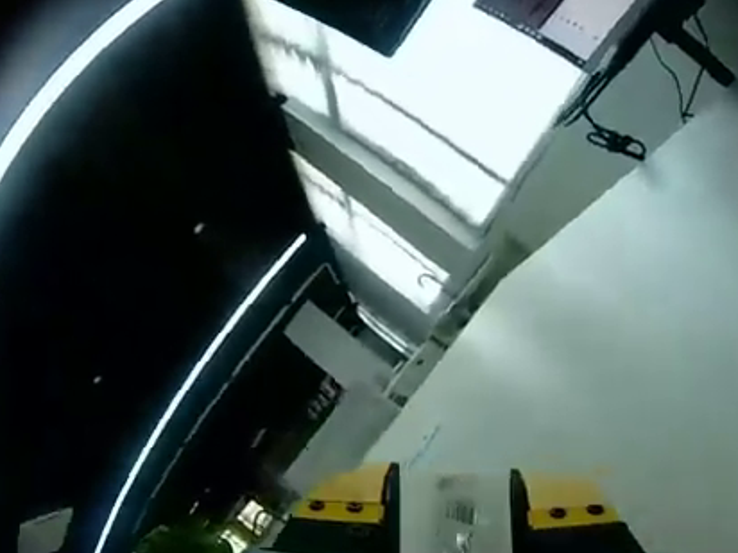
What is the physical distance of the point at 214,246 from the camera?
3.298 m

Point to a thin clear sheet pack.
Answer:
(454, 548)

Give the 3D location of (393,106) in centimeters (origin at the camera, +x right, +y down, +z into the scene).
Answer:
(8.2, -84.5, 176.8)

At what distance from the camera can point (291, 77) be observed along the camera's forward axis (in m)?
2.226

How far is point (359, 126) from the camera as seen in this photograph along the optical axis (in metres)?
2.151

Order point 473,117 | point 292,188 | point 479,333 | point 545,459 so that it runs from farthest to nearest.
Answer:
point 292,188
point 473,117
point 479,333
point 545,459

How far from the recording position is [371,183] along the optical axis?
2446 mm

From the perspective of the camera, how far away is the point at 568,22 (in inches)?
18.22

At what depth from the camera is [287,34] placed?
72.06 inches

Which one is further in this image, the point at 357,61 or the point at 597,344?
the point at 357,61

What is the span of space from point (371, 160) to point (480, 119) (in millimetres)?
1016

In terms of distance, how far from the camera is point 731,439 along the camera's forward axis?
7.2 centimetres

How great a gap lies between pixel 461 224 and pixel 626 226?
1915 mm

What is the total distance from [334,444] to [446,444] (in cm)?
84.8

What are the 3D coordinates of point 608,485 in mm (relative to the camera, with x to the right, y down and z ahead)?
(95, 91, 119)

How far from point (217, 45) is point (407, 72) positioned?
1474 millimetres

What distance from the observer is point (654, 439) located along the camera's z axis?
0.113 m

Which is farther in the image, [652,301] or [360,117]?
[360,117]
